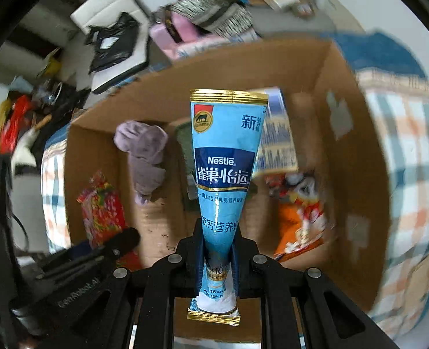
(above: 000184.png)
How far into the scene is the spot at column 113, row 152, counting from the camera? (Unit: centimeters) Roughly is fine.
26 centimetres
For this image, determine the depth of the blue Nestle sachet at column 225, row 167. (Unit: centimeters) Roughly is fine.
7 centimetres
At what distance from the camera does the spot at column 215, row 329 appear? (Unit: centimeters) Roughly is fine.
12 centimetres
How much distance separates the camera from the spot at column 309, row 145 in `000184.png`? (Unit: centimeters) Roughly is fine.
19 centimetres
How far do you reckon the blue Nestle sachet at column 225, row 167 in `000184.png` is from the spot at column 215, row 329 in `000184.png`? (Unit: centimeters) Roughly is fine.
15 centimetres
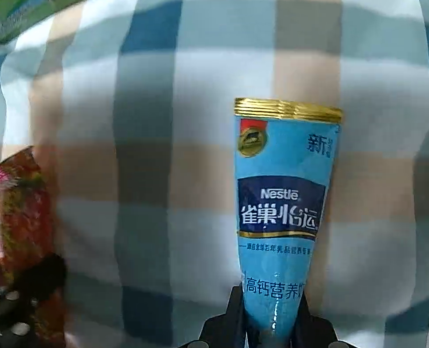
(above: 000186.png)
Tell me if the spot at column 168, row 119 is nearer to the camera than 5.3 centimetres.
no
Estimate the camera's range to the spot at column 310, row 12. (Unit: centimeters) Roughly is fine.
9 centimetres
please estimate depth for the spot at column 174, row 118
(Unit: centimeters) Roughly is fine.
11 centimetres
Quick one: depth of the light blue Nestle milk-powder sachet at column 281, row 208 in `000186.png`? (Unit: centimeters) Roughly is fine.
9 centimetres
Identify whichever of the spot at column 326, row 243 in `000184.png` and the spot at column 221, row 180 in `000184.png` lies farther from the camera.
the spot at column 326, row 243 in `000184.png`
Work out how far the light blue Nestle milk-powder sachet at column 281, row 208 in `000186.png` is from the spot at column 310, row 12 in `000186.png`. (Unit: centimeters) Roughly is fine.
8 centimetres
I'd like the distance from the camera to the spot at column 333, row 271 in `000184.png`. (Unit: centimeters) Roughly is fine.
16 centimetres
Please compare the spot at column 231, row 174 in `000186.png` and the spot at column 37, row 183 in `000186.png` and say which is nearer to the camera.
the spot at column 231, row 174 in `000186.png`
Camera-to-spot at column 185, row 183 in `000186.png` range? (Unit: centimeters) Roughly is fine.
11 centimetres
